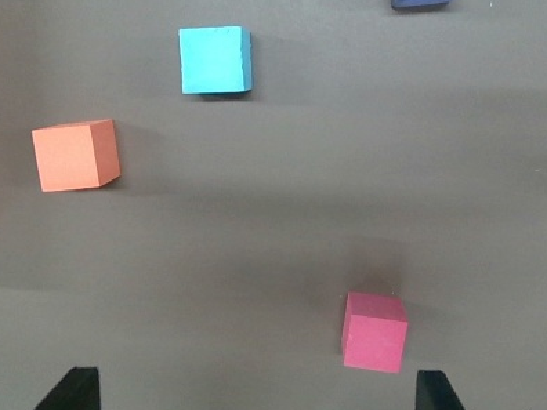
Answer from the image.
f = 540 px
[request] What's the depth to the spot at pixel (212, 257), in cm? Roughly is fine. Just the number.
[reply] 61
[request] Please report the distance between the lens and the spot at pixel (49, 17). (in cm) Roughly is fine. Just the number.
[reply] 56
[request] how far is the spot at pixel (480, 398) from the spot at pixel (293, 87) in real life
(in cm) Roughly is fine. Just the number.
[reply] 42
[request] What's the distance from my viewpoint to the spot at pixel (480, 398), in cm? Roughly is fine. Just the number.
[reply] 62
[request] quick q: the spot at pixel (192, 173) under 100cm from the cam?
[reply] yes
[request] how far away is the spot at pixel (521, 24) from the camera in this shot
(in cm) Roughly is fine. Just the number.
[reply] 52
